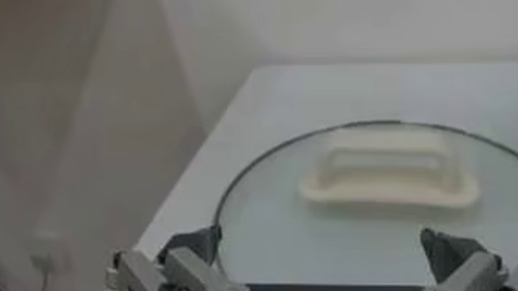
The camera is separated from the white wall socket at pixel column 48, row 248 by 106.2cm.
